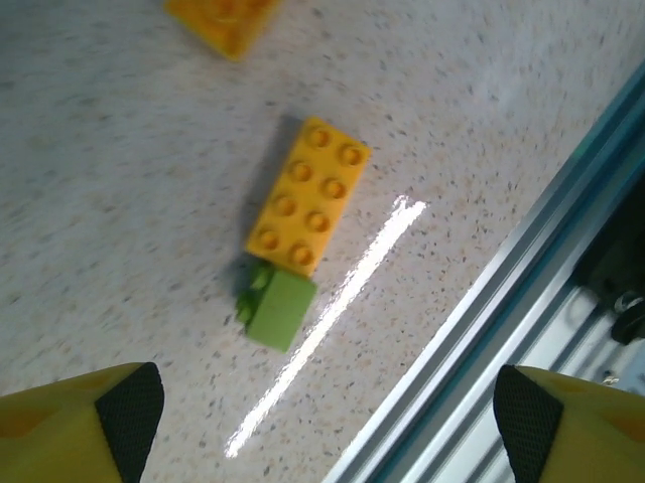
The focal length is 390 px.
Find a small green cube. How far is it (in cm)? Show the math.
Position in the image: (272, 309)
Opposite edges: (255, 339), (288, 273)
Size in pixels = √((288 − 255)² + (339 − 273)²) = 74 px
True size ≈ 3.0 cm
Distance = focal length × true size ÷ size in pixels = 390 × 3.0 ÷ 74 = 15.8 cm
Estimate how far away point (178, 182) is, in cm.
17.3
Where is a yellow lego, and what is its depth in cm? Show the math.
Position in the image: (300, 213)
Opposite edges: (276, 264), (340, 132)
Size in pixels = √((340 − 276)² + (264 − 132)²) = 147 px
True size ≈ 6.3 cm
Distance = focal length × true size ÷ size in pixels = 390 × 6.3 ÷ 147 = 16.7 cm
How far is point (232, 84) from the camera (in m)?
0.172
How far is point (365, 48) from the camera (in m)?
0.184
